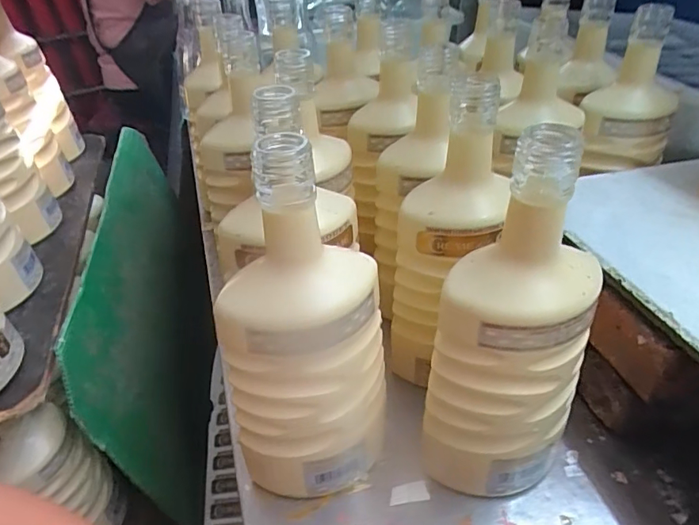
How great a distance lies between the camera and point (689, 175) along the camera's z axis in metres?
0.499

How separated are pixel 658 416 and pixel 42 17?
1.762 m

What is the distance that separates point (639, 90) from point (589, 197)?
134mm

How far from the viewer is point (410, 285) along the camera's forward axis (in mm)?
395

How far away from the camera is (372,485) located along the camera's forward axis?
0.377m

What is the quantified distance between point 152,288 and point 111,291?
0.265 ft

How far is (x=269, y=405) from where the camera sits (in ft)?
1.029

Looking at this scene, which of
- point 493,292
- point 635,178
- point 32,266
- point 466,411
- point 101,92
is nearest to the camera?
point 493,292

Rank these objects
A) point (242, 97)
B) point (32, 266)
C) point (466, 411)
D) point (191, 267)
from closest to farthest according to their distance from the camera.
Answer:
point (466, 411) → point (242, 97) → point (32, 266) → point (191, 267)

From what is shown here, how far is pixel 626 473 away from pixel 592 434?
0.034 meters

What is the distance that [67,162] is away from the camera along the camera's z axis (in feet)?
2.369

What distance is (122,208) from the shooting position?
2.390 ft

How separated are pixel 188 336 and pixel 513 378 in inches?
20.22

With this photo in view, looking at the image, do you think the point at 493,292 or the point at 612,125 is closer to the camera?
the point at 493,292

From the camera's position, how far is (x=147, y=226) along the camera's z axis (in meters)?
0.775

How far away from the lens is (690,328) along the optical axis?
32.1 cm

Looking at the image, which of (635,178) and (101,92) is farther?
(101,92)

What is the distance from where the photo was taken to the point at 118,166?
75.6 cm

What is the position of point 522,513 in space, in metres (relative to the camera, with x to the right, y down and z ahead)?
(0.121, 0.176, 0.359)

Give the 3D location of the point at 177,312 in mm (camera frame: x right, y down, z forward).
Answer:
(-243, 71, 723)

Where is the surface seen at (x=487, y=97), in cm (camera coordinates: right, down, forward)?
(8.7, -10.3, 32.1)

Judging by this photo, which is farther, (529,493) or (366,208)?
(366,208)

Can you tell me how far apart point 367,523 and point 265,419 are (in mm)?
110
